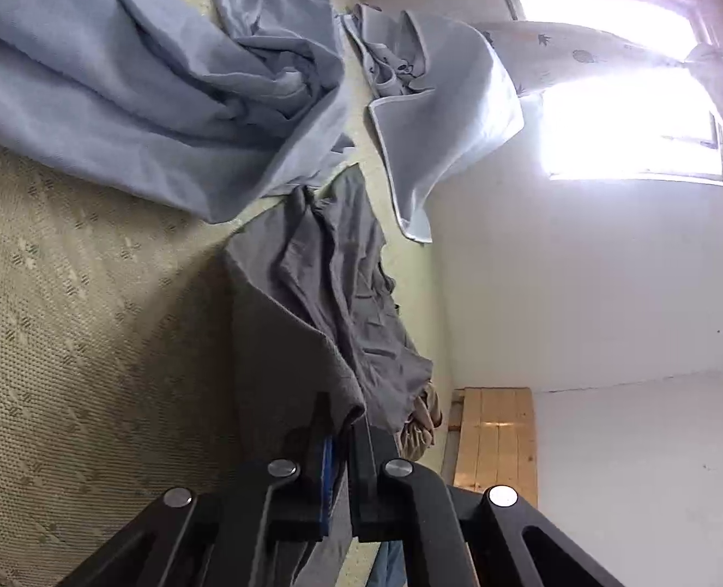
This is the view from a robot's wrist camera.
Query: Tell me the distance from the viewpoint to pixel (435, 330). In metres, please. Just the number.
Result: 1.242
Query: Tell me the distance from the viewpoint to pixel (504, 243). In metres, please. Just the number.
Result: 1.374
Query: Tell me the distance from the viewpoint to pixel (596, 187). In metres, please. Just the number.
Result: 1.130
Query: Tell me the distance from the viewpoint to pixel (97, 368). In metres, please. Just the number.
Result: 0.147
